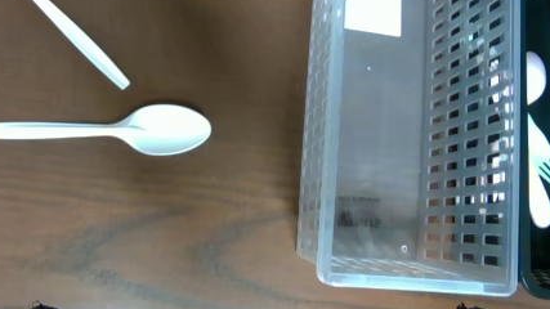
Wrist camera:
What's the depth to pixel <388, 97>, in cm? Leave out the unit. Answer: 35.8
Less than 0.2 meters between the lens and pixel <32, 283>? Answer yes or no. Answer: no
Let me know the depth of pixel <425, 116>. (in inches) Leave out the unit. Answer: 14.2
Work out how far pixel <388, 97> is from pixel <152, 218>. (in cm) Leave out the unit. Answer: 21.4
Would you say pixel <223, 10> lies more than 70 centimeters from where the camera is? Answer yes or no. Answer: no
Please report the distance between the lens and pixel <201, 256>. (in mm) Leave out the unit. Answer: 301
